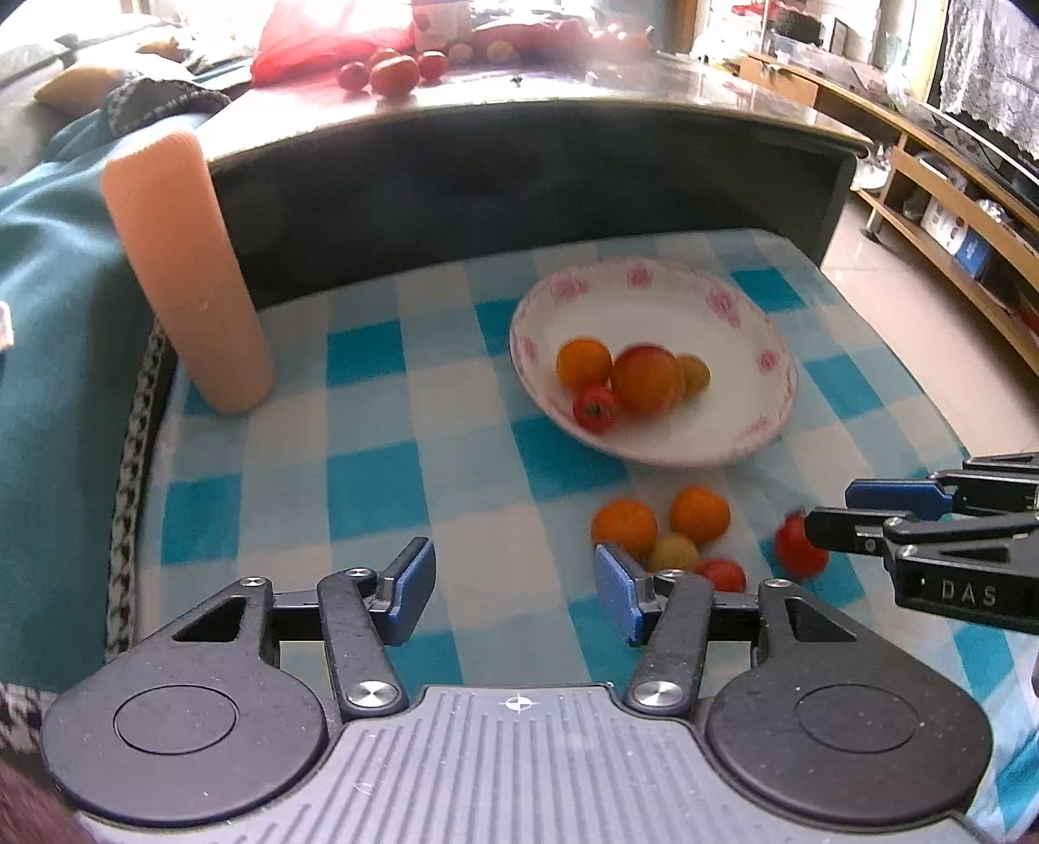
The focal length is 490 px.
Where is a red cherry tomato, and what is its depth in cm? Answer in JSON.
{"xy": [593, 406], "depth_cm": 25.1}
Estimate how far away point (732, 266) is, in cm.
38.8
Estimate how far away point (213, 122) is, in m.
0.34
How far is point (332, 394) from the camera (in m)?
0.30
